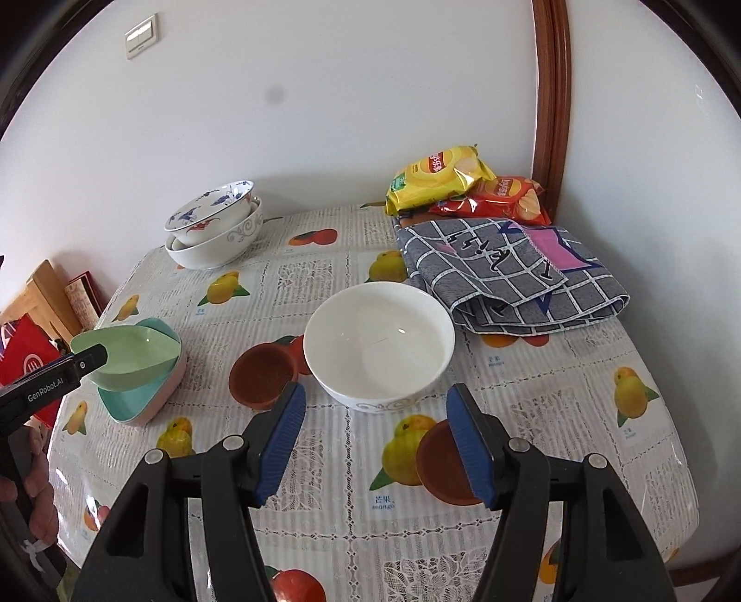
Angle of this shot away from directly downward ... 47 degrees
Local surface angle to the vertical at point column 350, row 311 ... 35 degrees
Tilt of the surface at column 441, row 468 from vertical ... 63 degrees
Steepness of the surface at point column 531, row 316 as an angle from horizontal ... 8 degrees
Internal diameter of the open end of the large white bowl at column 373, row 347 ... 11.3 centimeters
